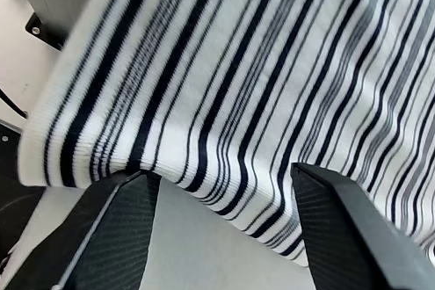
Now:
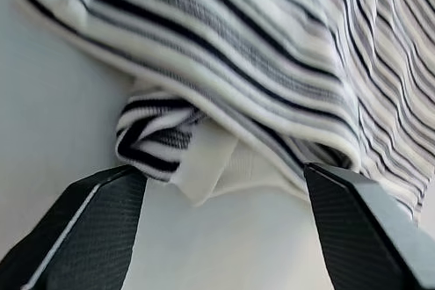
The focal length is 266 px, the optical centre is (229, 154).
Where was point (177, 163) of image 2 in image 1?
moved
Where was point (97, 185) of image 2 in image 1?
on the gripper
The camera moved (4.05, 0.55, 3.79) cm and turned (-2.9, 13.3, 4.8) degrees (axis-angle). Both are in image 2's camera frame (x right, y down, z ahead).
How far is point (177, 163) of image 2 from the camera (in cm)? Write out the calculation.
Match in image 1: it moved, so can't triangulate
Estimated depth ≈ 9.3 cm
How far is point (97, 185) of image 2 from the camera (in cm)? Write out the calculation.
Match in image 1: it moves with the camera, so can't triangulate
Estimated depth ≈ 7.1 cm
